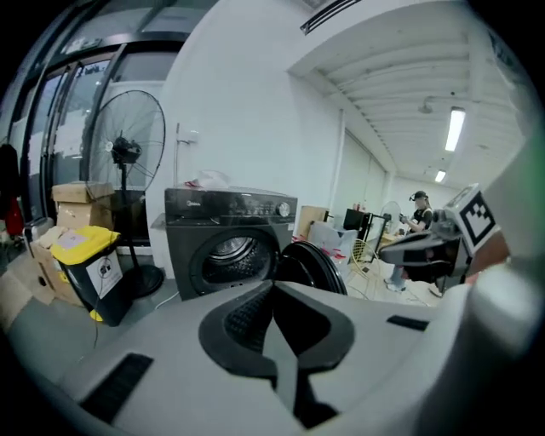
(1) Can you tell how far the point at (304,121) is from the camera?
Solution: Somewhere near 139 cm.
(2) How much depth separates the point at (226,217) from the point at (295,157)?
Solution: 99 cm.
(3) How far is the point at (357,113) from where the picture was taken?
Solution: The camera is 175 cm from the point at (357,113).
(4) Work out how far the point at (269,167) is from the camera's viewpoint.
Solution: About 135 cm.
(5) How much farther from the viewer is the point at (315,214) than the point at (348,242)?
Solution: My estimate is 29 cm.
